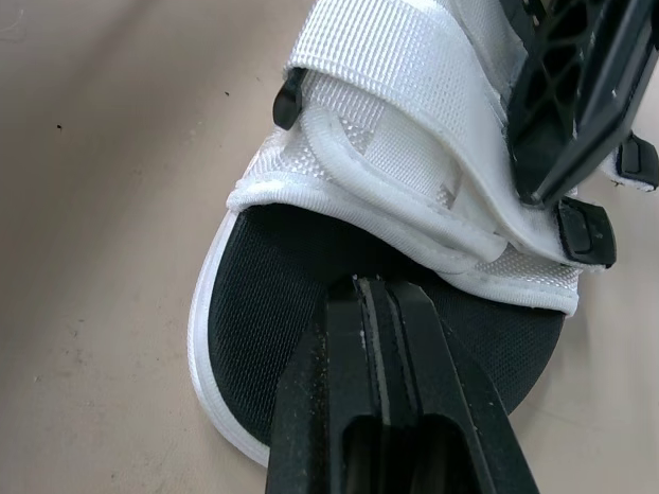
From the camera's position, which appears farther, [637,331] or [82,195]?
[637,331]

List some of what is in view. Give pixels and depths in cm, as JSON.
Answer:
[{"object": "black footbed", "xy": [279, 299], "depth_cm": 9.4}]

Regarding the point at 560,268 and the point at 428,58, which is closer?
the point at 428,58

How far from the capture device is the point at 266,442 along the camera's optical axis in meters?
0.09

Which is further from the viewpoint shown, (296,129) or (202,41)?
(202,41)

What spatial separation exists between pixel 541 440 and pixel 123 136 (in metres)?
0.16

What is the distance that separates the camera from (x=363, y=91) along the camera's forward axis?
0.08 meters

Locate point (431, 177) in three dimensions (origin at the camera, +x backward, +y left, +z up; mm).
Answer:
(-90, -22, 15)

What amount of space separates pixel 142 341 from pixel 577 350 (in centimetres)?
14.8

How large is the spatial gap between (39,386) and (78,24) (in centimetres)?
11.3

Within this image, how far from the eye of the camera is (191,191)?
12.1 centimetres

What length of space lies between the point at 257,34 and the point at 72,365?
0.13 meters

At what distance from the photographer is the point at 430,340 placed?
64mm

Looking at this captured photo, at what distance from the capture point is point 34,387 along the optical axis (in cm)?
9.0

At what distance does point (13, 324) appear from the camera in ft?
0.31

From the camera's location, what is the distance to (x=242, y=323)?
91 mm

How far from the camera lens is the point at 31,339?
3.69 inches

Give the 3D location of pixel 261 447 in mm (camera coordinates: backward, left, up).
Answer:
(-90, 15, -44)
